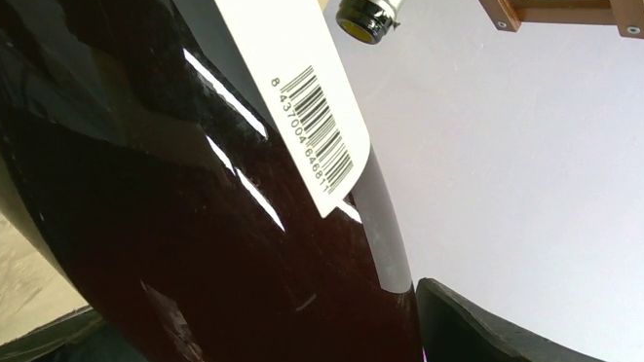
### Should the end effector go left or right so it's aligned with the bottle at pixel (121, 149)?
Easy: left.

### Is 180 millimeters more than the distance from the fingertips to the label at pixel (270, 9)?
Yes.

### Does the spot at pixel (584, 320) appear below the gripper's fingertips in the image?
Yes.

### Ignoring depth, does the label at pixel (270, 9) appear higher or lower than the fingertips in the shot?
The label at pixel (270, 9) is higher in the shot.

